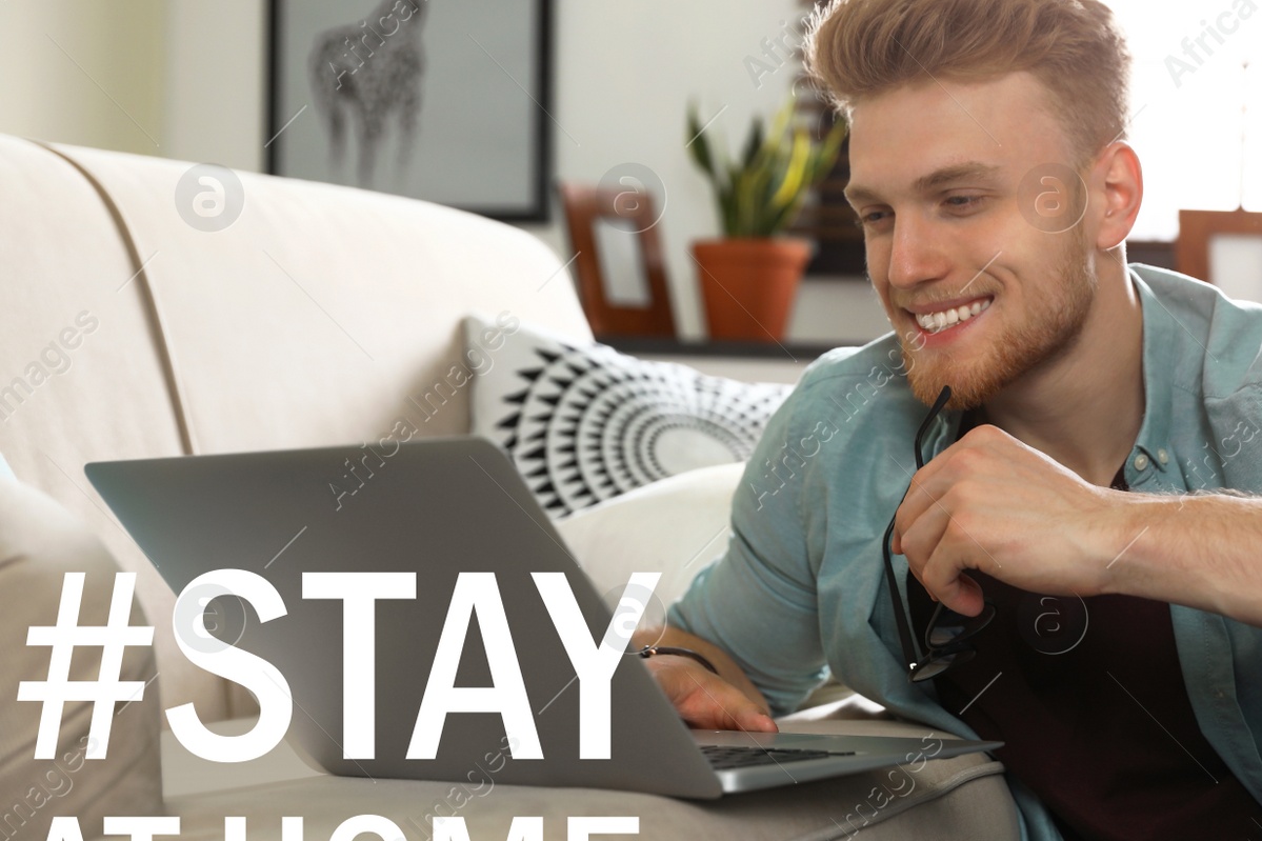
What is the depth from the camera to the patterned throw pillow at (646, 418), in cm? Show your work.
Edge pixels: (463, 324), (782, 402)
True span parallel to the image plane ≈ 38.3 cm
Span in pixels = √((782 - 463)² + (402 - 324)²) = 328 px
Focal length ≈ 1460 px
Depth = focal length · true span / span in pixels = 1460 · 38.3 / 328 = 170.5 cm
